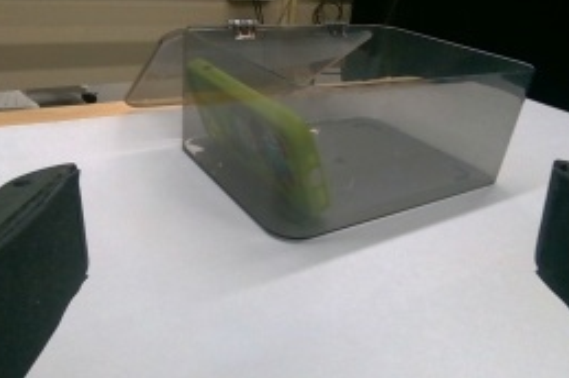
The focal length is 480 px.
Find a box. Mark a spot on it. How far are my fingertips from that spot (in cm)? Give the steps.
Where the fingertips would meet: pixel (301, 182), depth ~ 11.4 cm
Box: pixel (348, 119), depth ~ 26.9 cm
Ahead = object depth - fingertip depth = 26.9 - 11.4 = 15.5 cm
Right of the fingertips ~ 4.0 cm
Down from the fingertips ~ -2.5 cm
Total distance = sqrt(ahead**2 + right**2 + down**2) = sqrt(15.5**2 + 4.0**2 + (-2.5)**2) = 16.2 cm
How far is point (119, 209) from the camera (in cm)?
30.5
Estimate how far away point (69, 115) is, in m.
0.495
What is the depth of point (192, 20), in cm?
157.2
